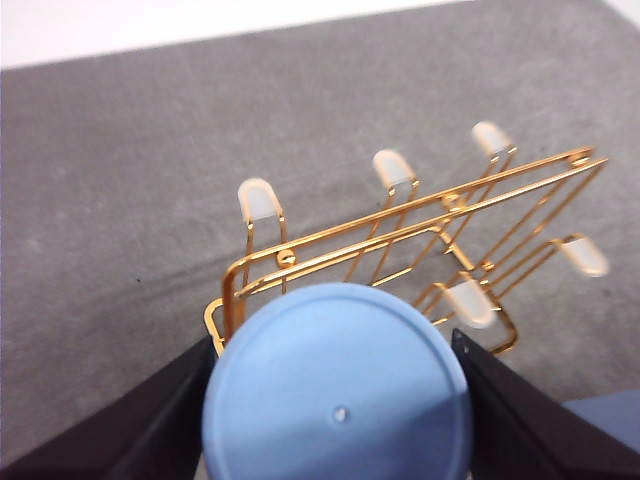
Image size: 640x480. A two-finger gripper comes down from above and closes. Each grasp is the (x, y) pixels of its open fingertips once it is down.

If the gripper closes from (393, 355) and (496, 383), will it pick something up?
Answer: No

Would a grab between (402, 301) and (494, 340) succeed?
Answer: Yes

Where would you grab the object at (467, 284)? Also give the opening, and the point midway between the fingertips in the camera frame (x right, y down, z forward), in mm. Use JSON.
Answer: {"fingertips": [[426, 274], [481, 380]], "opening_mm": 66, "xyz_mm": [68, 48, 259]}

